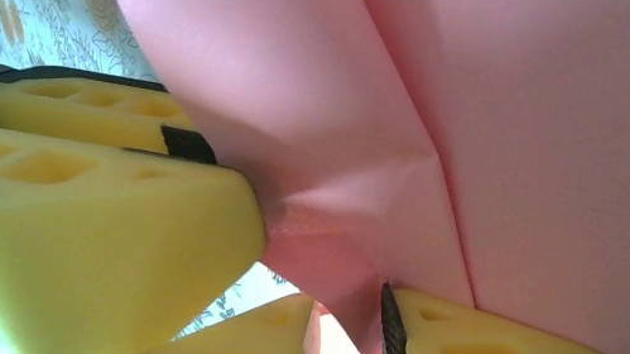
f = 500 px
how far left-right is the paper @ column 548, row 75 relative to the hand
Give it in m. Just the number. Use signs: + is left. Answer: -0.02
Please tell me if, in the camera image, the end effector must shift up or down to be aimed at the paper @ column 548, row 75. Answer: up
